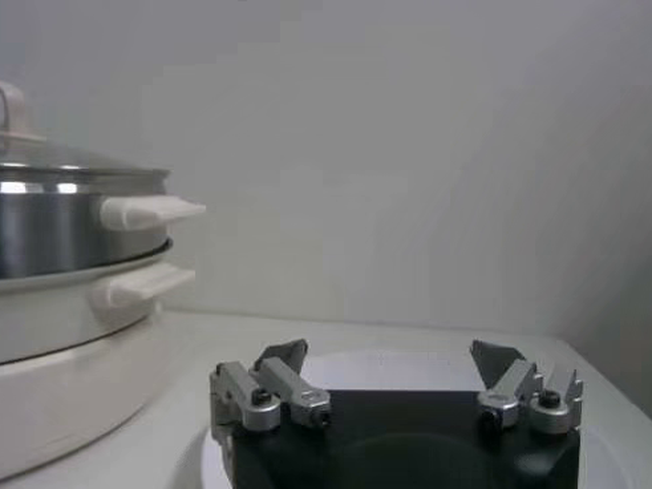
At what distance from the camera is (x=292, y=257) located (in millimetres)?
676

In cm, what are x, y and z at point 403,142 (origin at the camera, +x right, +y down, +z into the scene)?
(11.3, -14.7, 62.5)

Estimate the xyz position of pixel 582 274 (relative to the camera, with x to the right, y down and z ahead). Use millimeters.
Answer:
(385, 45, 616)

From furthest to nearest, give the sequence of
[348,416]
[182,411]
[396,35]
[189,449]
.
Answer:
[396,35]
[182,411]
[189,449]
[348,416]

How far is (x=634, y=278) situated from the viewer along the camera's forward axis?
23.81 inches

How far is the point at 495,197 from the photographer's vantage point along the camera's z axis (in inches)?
24.28

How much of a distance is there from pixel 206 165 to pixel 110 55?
8.25 inches

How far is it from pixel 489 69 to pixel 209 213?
0.461 metres

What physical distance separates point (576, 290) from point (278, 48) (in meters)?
0.567

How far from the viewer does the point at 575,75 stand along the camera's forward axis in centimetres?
57.3

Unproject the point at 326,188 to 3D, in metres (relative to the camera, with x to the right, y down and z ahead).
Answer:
(0.002, -0.084, 0.652)

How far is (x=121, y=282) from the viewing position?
0.345 m

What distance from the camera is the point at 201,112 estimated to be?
2.176 ft

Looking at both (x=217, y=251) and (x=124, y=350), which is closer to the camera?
(x=124, y=350)

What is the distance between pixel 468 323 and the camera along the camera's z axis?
653mm

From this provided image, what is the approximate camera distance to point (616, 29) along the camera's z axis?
1.822 ft

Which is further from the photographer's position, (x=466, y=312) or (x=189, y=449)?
(x=466, y=312)

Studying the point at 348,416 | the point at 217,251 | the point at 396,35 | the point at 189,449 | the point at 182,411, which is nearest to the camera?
the point at 348,416

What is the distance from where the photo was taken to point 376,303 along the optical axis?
66.8 centimetres

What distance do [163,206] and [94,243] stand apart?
2.21 inches

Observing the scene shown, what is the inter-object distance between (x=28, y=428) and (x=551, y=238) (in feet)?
2.064

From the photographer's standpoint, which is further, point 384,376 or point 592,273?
point 592,273

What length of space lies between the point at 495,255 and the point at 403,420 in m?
0.538
